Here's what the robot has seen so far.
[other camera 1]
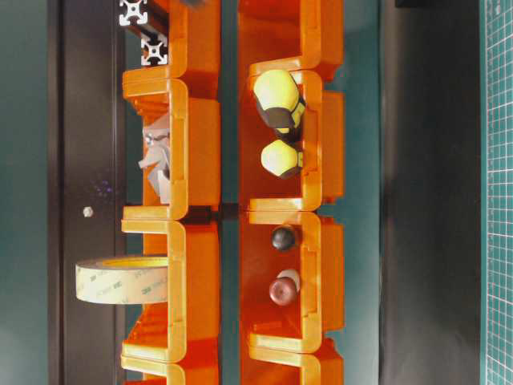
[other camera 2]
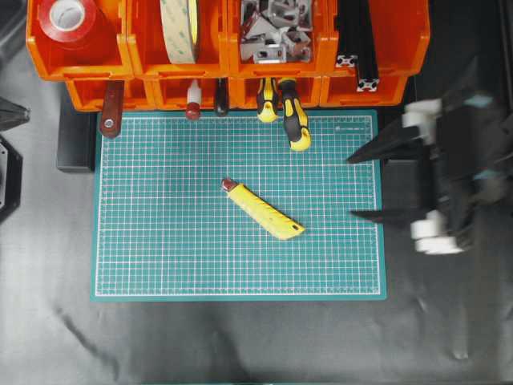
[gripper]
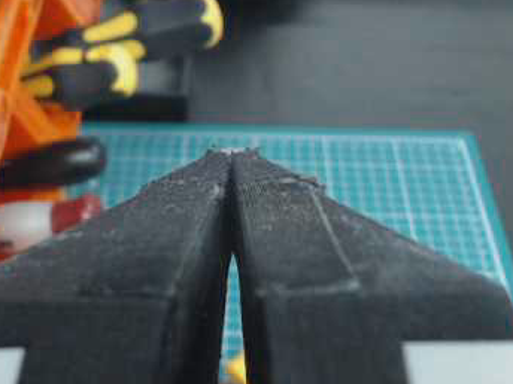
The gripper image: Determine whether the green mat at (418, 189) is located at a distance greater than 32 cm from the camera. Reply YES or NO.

YES

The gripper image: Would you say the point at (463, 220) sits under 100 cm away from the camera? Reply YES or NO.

YES

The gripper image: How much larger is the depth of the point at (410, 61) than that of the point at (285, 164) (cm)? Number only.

10.2

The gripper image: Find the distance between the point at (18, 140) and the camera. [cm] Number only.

39.1

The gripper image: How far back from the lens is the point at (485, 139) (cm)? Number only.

68.3

